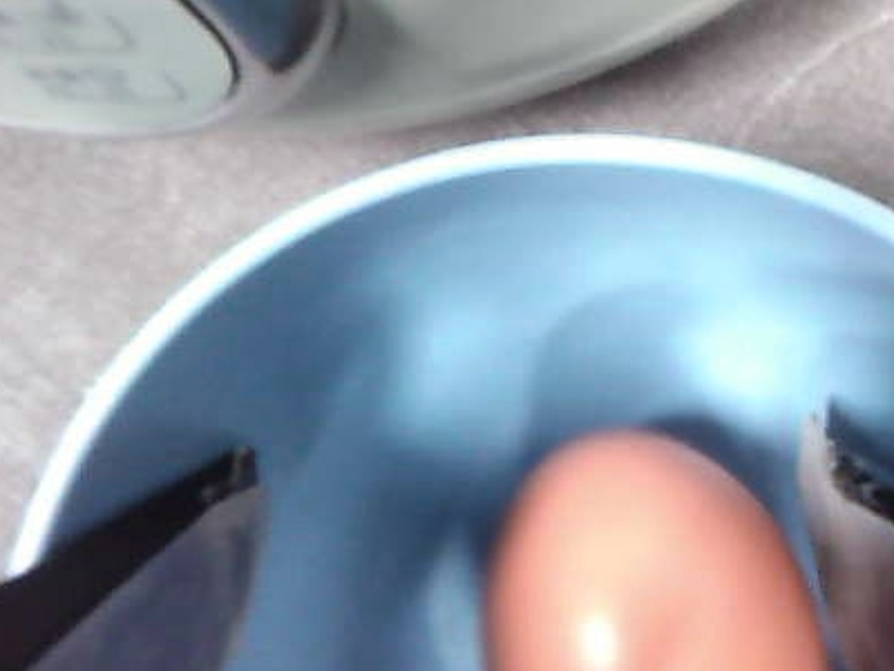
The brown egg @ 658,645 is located 0.026 metres from the end effector's fingertips.
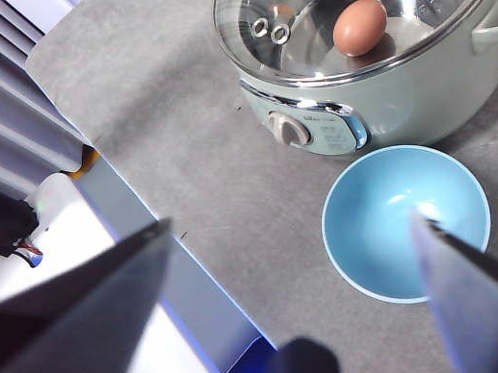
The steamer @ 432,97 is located 0.221 metres from the end effector's fingertips.
